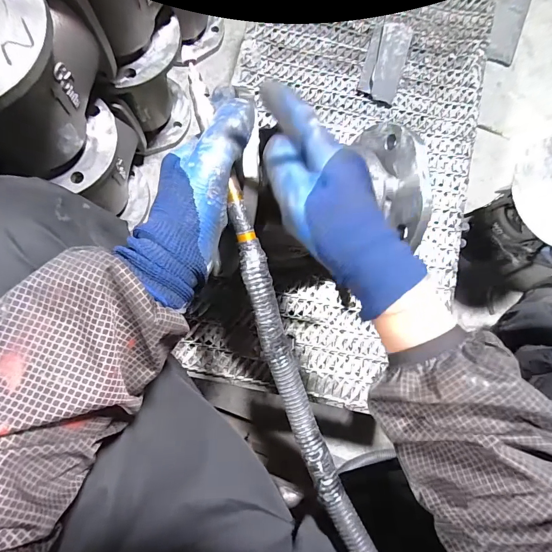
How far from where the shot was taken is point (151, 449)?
280 millimetres

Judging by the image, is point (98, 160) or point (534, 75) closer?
point (98, 160)

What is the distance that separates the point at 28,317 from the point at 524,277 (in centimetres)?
86.1

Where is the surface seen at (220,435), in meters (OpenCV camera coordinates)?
(-0.052, 0.148, 0.328)

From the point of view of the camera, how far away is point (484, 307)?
72.1cm

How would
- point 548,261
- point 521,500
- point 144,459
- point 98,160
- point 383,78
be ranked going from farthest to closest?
point 548,261, point 383,78, point 98,160, point 144,459, point 521,500

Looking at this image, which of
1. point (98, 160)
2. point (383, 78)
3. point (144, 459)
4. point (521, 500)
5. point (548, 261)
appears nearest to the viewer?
point (521, 500)

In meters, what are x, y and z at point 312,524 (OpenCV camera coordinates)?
(0.032, 0.216, 0.307)

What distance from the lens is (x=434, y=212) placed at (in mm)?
527

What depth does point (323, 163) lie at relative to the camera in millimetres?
232

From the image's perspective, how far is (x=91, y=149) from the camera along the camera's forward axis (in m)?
0.488

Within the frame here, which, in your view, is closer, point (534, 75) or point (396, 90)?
point (396, 90)

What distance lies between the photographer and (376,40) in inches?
21.73

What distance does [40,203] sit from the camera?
0.794 feet

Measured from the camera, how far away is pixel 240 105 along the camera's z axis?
0.810ft

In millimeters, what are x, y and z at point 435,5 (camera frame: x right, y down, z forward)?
(260, -442, 577)

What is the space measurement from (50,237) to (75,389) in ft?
0.351

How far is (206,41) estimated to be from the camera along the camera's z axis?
746mm

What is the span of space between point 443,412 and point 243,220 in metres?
0.186

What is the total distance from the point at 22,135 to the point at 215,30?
0.503m

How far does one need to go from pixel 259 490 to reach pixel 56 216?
0.294 meters

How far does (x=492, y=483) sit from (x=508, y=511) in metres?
0.020

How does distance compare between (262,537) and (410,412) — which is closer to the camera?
(410,412)
